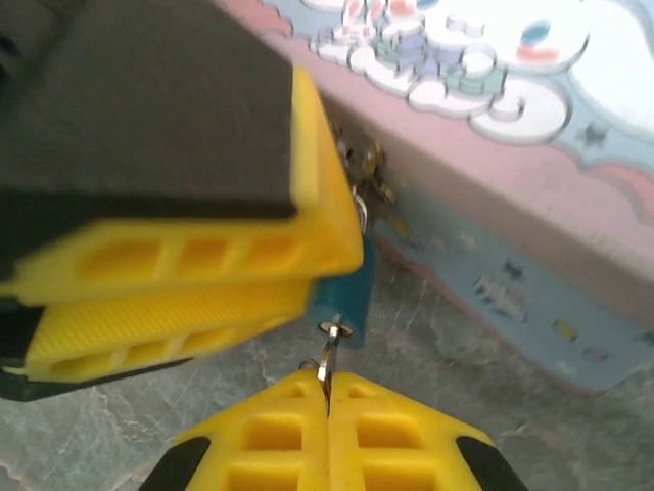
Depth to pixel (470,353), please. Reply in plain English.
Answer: The estimated depth of pixel (470,353) from the camera is 134 mm.
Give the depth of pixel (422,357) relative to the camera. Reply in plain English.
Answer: Pixel (422,357) sits 137 mm from the camera.
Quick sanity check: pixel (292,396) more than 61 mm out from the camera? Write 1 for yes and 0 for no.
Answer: 1
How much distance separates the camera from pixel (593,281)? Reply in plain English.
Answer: Looking through the camera, pixel (593,281) is about 80 mm away.
